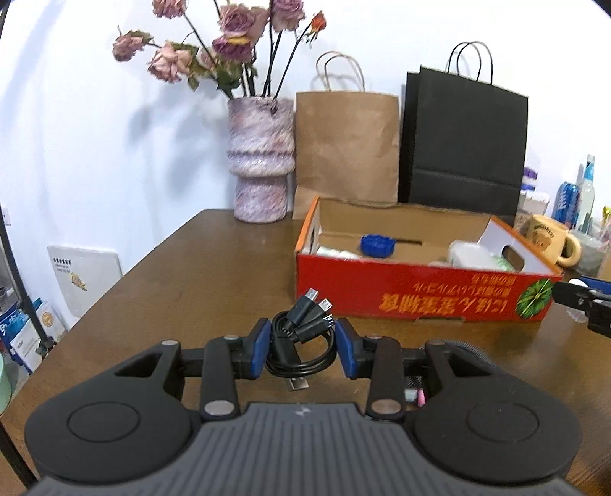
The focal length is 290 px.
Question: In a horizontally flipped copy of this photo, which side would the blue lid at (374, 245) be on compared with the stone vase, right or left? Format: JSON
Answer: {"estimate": "left"}

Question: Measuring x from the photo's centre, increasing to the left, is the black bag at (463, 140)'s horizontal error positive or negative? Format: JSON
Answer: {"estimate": "negative"}

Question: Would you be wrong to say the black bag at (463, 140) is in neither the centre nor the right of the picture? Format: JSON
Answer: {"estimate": "yes"}

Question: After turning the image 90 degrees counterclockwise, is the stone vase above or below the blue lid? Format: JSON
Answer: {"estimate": "below"}

